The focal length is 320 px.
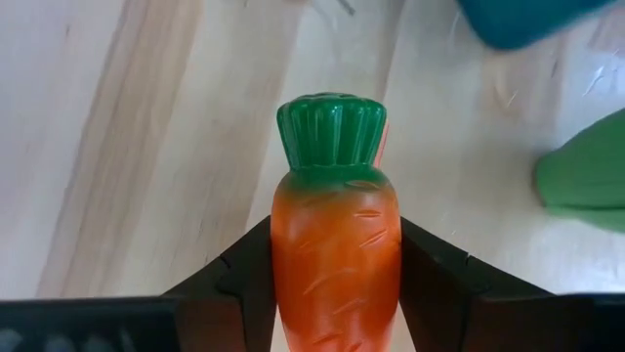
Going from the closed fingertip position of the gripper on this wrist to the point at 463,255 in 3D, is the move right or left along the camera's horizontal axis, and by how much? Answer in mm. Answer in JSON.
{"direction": "right", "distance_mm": 26}

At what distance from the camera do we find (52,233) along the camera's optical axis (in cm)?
12.6

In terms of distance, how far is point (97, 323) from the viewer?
0.04m

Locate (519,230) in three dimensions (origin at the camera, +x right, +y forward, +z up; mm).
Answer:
(96, 144, -26)

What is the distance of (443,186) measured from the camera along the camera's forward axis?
144 millimetres

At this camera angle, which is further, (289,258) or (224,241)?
(224,241)

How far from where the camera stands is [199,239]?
13.1 cm

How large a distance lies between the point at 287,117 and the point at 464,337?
0.07m

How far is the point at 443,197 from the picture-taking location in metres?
0.14

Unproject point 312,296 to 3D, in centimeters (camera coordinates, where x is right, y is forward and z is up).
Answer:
(0.1, 7.9, -3.0)

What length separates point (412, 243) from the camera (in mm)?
85

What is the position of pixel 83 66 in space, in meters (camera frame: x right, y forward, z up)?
(-0.097, 0.134, 0.046)

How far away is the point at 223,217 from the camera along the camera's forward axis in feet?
0.44

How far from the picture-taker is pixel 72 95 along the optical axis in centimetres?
13.3

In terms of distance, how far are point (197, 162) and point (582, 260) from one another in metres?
0.18

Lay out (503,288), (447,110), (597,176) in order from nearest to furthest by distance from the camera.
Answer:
1. (503,288)
2. (597,176)
3. (447,110)

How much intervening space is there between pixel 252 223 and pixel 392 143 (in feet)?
0.23

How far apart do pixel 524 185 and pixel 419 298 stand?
10.2cm

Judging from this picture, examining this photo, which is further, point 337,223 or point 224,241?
point 224,241

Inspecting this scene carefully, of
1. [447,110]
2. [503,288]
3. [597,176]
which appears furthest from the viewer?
[447,110]

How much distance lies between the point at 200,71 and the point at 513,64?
0.487 feet

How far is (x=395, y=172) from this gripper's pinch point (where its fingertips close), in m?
0.05

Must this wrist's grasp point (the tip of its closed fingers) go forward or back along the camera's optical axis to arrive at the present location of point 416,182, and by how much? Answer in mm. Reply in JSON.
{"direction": "forward", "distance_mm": 33}

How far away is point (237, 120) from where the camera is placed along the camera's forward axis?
0.14m

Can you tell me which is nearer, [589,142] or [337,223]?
[337,223]

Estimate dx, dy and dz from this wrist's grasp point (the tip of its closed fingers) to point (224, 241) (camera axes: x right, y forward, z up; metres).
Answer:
(-0.046, 0.023, -0.009)
